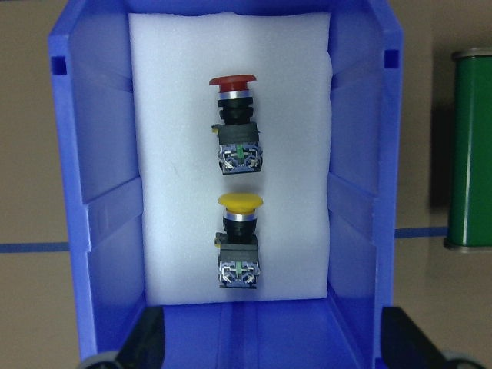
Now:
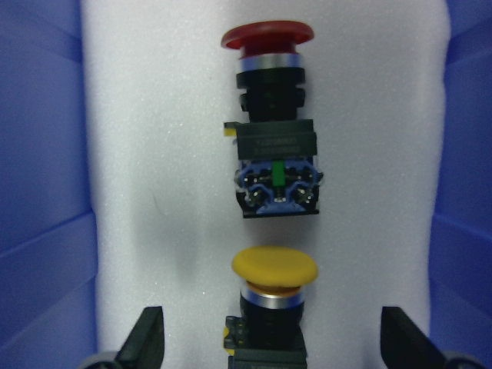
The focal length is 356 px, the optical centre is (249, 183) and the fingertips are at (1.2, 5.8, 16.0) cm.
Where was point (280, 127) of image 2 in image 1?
[239, 127]
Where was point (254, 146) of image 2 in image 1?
[227, 137]
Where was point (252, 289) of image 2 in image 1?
[228, 212]
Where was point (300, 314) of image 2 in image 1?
[254, 225]
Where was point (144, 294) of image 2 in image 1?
[169, 222]
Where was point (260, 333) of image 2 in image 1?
[234, 235]
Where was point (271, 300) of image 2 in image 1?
[238, 216]
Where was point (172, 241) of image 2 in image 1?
[185, 191]
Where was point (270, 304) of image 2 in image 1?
[237, 218]
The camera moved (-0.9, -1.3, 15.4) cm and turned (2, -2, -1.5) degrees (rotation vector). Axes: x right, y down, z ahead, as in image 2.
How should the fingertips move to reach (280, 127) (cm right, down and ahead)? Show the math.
Same point in image 1: (239, 127)
Lens distortion: small
Corrected for the turn = (239, 127) rotated by (-2, 2, 1.5) degrees = (253, 140)
Shift in x = 253 − 280 = -27 px
Pixels from centre = 253 − 249 = 4 px
Depth = (focal length × move right − pixels from centre × move ahead) ÷ shift = (356 × (-0.9) − 4 × 15.4) ÷ (-27) = (-320.4 − 61.6) ÷ (-27) = -382 ÷ (-27) = 14.1 cm
Right of the camera = (x − centre x) × depth ÷ focal length = (280 − 249) × 14.1 ÷ 356 = 1.2 cm
Down from the camera = (y − centre y) × depth ÷ focal length = (127 − 183) × 14.1 ÷ 356 = -2.2 cm
Offset = (right, down, depth) − fingertips = (1.2, -2.2, 14.1) − (1.2, 5.8, 16.0) = (0.0, -8.0, -1.9) cm
Would the fingertips close on that exact spot? no
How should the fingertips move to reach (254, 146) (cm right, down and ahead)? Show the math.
Same point in image 1: (227, 137)
Lens distortion: small
Corrected for the turn = (227, 137) rotated by (-2, 2, 1.5) degrees = (241, 149)
Shift in x = 241 − 254 = -13 px
Pixels from centre = 241 − 249 = -8 px
Depth = (focal length × move right − pixels from centre × move ahead) ÷ shift = (356 × (-0.9) − (-8) × 15.4) ÷ (-13) = (-320.4 − (-123.2)) ÷ (-13) = -197.2 ÷ (-13) = 15.2 cm
Right of the camera = (x − centre x) × depth ÷ focal length = (254 − 249) × 15.2 ÷ 356 = 0.2 cm
Down from the camera = (y − centre y) × depth ÷ focal length = (146 − 183) × 15.2 ÷ 356 = -1.6 cm
Offset = (right, down, depth) − fingertips = (0.2, -1.6, 15.2) − (1.2, 5.8, 16.0) = (-1.0, -7.4, -0.8) cm
Would the fingertips close on that exact spot? no
